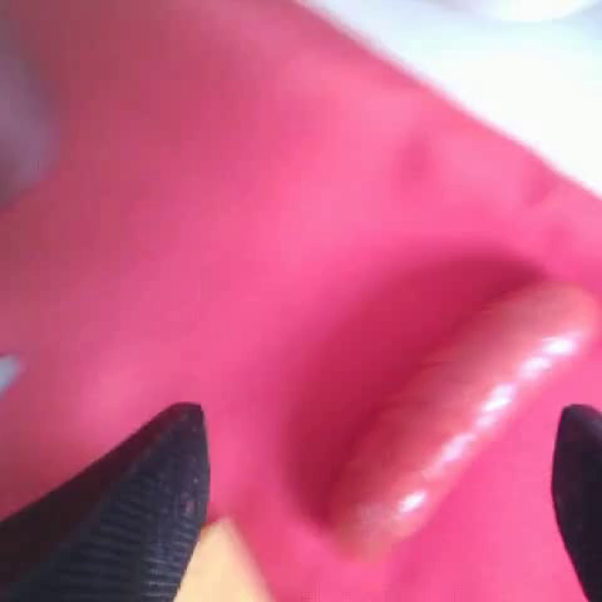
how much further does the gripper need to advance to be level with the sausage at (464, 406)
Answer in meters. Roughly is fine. 0.04
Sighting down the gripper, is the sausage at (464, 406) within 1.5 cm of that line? No
